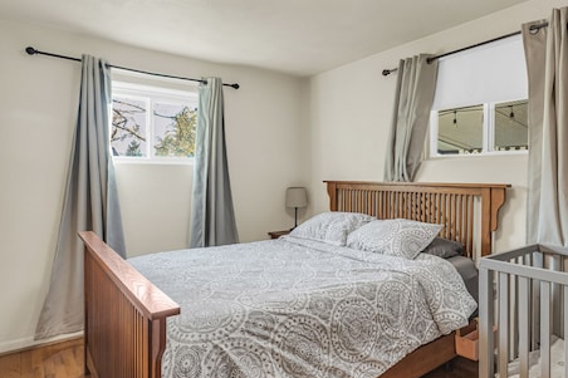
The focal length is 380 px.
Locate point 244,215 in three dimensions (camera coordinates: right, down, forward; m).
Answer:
(-0.41, 0.27, 4.09)

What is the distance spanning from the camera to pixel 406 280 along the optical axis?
7.09 ft

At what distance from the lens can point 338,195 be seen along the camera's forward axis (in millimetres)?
3900

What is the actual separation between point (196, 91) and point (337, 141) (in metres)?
1.51

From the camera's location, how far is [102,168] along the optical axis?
3195mm

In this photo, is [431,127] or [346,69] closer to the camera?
[431,127]

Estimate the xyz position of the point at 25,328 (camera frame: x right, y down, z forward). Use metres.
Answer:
(-1.93, 1.04, 3.08)

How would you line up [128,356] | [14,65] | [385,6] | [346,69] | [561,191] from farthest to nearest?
[346,69] > [14,65] > [385,6] > [561,191] > [128,356]

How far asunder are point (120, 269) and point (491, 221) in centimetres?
229

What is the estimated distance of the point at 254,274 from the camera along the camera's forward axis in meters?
2.29

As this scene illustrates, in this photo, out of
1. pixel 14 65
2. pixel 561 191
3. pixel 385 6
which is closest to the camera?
pixel 561 191

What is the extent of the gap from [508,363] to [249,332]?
4.20 feet

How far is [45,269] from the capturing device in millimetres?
3129

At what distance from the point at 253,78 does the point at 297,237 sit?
5.97 feet

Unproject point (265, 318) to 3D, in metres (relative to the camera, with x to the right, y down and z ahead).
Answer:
(-0.07, 0.56, 1.69)

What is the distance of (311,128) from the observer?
4.39 m

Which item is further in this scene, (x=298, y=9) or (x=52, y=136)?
(x=52, y=136)

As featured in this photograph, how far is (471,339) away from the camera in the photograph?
210 centimetres

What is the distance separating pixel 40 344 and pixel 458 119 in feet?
12.0

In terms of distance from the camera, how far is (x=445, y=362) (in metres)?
2.37

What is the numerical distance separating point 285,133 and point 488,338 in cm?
298

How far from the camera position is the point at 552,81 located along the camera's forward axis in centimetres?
213

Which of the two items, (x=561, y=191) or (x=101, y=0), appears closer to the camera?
(x=561, y=191)
